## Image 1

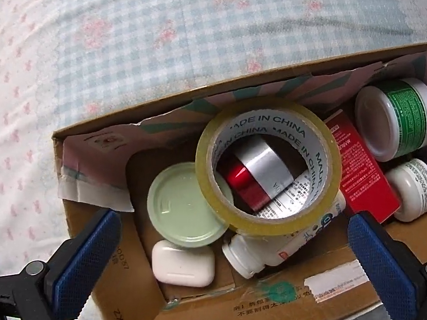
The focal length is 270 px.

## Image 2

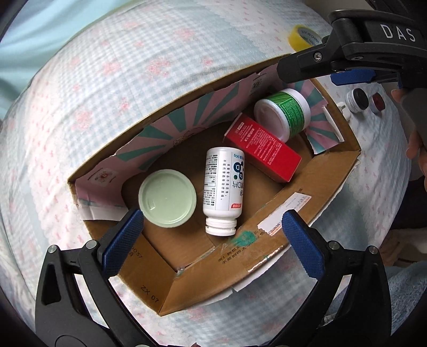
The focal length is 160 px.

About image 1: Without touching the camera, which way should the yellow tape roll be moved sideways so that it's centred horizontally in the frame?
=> left
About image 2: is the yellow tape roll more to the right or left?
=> right
